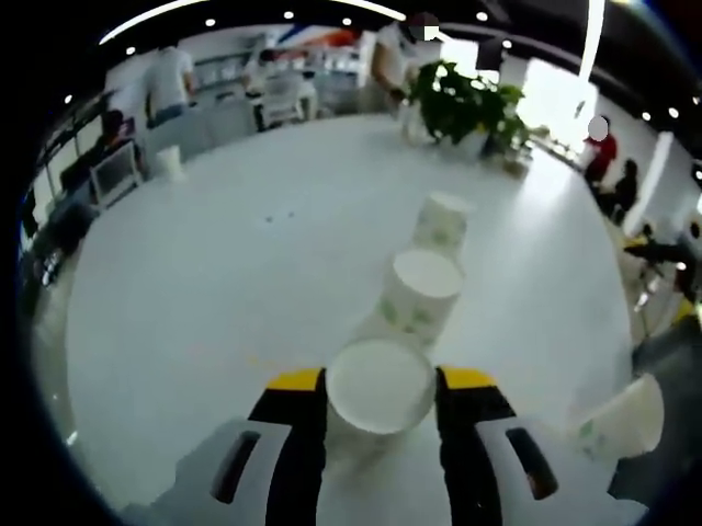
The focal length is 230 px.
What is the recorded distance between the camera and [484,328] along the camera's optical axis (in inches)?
8.75

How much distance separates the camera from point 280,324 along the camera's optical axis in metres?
0.20

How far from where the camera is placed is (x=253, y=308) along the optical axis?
212mm

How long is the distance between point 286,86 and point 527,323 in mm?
2928

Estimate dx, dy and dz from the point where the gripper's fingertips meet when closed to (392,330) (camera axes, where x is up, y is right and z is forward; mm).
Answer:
(2, 16, 59)

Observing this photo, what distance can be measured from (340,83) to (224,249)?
296.7 centimetres

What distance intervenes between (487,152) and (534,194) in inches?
8.22

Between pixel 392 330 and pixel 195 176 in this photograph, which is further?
pixel 195 176

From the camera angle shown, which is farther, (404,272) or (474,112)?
(474,112)

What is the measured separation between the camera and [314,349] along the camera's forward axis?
7.58 inches

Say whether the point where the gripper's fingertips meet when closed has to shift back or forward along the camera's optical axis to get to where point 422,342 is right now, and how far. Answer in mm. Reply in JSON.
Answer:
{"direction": "forward", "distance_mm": 61}

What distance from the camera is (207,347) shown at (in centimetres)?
17.3

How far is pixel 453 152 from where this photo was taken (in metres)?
0.61

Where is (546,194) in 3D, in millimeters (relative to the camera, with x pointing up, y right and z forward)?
(235, 534, 559)

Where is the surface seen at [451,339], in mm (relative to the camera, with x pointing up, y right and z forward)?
(-67, 73, 212)

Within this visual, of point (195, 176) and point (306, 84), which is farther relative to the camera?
point (306, 84)

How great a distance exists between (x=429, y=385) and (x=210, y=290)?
0.25 meters

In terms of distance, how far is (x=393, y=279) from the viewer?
15.9cm

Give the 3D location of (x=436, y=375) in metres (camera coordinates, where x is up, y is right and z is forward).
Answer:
(-0.051, 0.029, 0.102)

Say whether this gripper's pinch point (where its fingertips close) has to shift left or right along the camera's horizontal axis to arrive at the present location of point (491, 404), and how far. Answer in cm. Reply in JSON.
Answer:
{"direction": "right", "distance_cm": 4.5}

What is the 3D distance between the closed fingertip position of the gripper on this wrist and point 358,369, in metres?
0.02

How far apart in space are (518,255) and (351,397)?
33.1cm

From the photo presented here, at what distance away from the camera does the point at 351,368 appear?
10.4 centimetres

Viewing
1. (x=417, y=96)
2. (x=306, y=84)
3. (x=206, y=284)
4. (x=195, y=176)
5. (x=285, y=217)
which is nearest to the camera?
(x=206, y=284)

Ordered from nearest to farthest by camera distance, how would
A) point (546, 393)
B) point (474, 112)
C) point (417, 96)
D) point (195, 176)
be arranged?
point (546, 393) → point (195, 176) → point (474, 112) → point (417, 96)

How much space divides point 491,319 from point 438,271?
0.392 ft

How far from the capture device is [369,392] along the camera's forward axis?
0.10 metres
